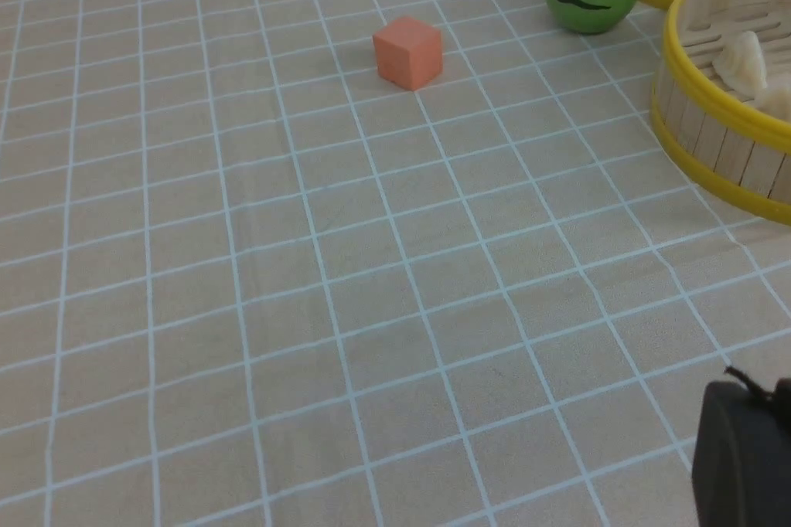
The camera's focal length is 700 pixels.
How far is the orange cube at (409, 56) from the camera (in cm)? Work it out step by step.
Physical size ≈ 5.3 cm
Endpoints: (403, 16), (415, 89)
Apparent size = √((415 - 403)² + (89 - 16)²) = 74 px
Depth = focal length × physical size / apparent size = 700 × 5.3 / 74 = 50.1 cm
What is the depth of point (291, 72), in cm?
53.3
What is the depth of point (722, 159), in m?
0.421
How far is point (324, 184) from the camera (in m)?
0.452
